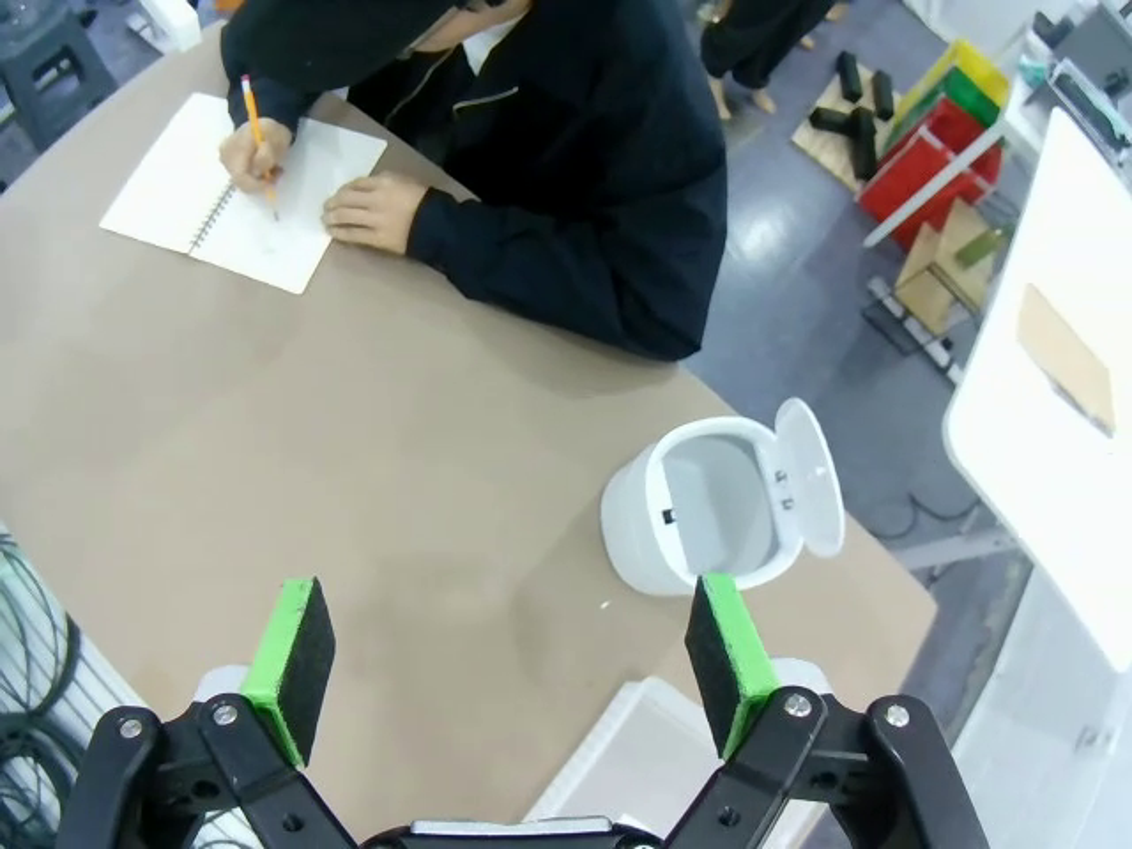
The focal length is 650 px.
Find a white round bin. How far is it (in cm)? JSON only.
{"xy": [729, 496], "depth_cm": 58.8}
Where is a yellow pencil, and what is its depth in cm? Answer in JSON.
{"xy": [244, 87], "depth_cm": 54.1}
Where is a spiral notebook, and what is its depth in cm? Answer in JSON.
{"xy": [179, 204], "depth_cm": 58.1}
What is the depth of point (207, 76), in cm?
62.8
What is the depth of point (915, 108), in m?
1.950
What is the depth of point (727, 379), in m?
1.703
